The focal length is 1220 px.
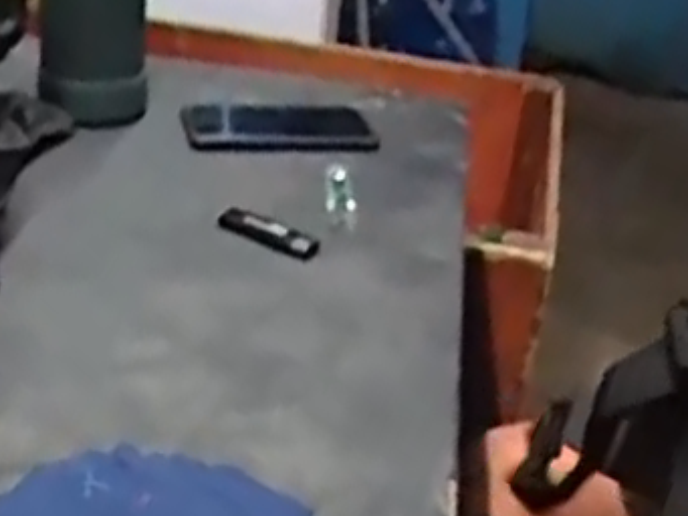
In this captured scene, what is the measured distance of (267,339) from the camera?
2.566 feet

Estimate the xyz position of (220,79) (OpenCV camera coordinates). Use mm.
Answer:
(-114, -165, 1126)

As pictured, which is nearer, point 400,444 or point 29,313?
point 400,444

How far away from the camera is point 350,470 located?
657 millimetres

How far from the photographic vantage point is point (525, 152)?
178.5cm

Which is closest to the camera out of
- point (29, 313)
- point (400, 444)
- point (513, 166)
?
point (400, 444)

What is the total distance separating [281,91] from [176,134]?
0.140 m

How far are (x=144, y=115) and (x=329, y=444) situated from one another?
469mm

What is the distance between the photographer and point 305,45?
6.108 ft

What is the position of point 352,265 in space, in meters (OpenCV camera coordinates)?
(0.006, 0.005, 0.881)

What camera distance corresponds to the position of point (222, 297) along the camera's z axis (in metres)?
0.834

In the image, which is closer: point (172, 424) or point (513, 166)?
point (172, 424)

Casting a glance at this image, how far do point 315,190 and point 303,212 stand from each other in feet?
0.172

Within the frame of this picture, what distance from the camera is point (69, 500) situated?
2.003ft

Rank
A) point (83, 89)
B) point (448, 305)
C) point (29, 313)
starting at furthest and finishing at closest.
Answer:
point (83, 89), point (448, 305), point (29, 313)

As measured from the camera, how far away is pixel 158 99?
3.516 feet

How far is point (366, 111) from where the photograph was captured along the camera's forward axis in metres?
1.121

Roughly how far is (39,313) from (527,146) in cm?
112.0

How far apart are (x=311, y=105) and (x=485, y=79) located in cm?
69.8

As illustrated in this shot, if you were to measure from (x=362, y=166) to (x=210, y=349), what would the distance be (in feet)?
1.026

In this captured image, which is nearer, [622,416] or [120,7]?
[622,416]

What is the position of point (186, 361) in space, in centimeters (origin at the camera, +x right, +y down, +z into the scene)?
(-9.7, 6.4, 74.9)

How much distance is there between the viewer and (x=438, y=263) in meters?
0.905
